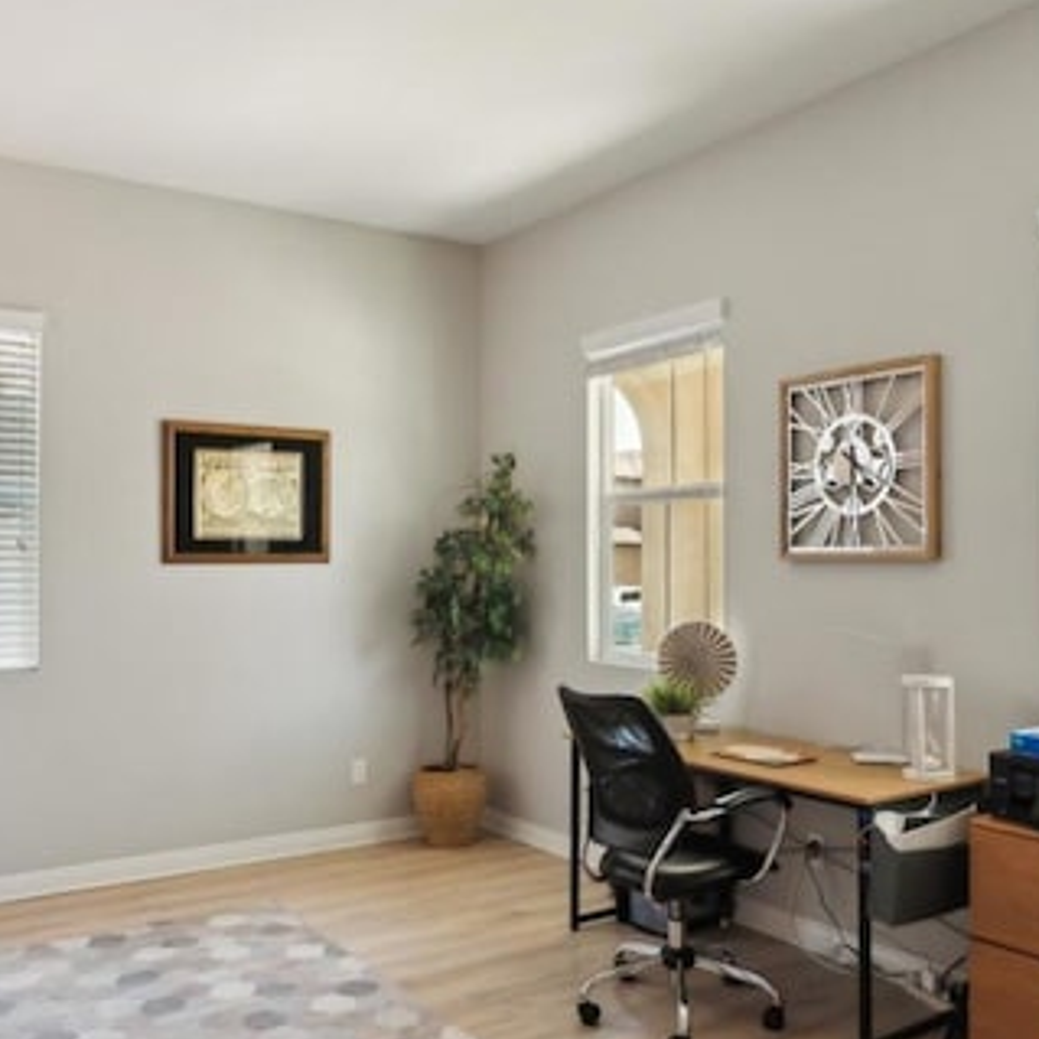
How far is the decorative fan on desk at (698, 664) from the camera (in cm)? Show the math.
Opposite edges: (697, 619), (697, 710)
Actual span ≈ 32.1 cm
Apparent span = 710 − 619 = 91 px
Focal length ≈ 1120 px
Distance = focal length × actual span / apparent span = 1120 × 32.1 / 91 = 395.1 cm
